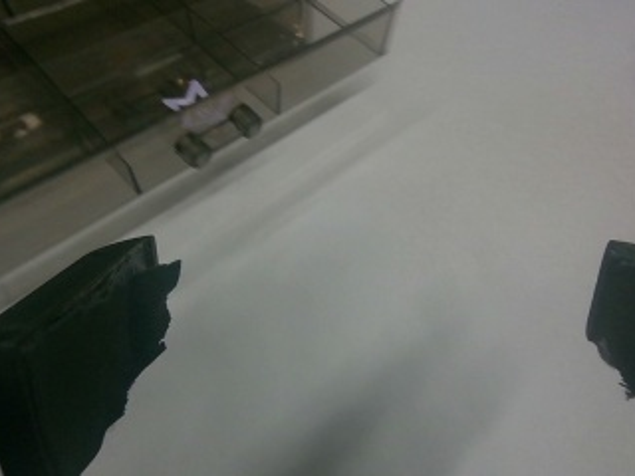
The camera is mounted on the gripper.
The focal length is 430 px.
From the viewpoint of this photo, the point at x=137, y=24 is 20 centimeters away.
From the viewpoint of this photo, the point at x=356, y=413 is 16 centimeters away.
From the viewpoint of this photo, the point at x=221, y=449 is 15 centimeters away.
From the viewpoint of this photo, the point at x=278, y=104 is 19 centimeters away.
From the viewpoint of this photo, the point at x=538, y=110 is 26 centimeters away.
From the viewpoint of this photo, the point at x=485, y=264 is 20 centimeters away.
